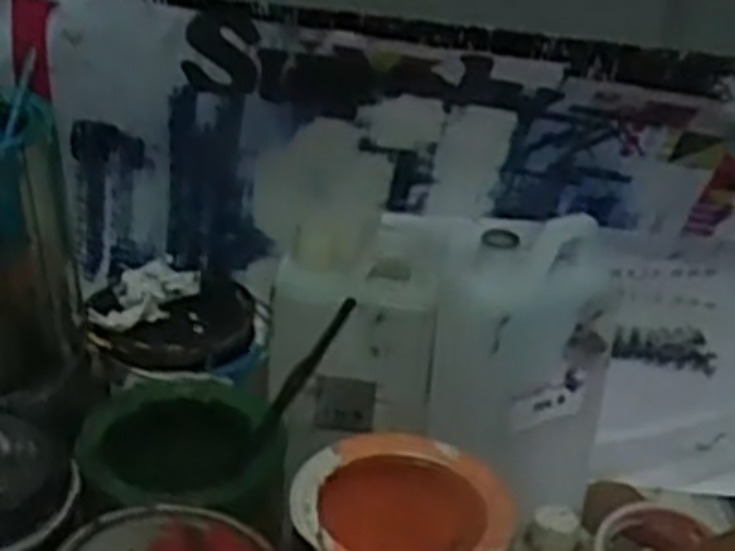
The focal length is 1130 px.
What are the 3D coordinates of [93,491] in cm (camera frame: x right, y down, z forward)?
(-13.9, 10.9, 56.9)

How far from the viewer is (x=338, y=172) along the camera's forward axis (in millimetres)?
681

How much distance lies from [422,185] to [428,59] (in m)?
0.09

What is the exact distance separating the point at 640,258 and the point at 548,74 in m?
0.17

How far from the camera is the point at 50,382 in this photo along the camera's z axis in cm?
62.5

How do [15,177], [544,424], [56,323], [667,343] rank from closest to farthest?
[15,177], [56,323], [544,424], [667,343]

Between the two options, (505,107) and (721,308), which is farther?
(721,308)

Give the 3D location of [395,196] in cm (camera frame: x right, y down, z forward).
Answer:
(1.7, -4.9, 69.5)

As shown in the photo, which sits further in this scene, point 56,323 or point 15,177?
point 56,323

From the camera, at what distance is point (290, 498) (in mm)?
567

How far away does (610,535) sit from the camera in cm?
73.4

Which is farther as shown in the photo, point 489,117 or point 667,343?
point 667,343

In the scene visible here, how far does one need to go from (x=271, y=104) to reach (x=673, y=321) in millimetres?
304

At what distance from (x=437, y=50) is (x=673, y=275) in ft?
0.75

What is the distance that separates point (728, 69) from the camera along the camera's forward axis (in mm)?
650

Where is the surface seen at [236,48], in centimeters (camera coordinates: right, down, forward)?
(-7.1, -12.3, 61.1)

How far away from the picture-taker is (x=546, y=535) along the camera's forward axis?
63.3 centimetres

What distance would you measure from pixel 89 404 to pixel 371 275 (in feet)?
0.60

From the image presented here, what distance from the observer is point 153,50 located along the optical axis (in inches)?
23.96

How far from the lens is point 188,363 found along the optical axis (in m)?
0.66

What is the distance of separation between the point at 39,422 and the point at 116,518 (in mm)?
83

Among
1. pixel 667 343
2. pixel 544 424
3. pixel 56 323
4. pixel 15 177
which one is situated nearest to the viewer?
pixel 15 177

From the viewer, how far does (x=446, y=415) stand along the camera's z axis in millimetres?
664
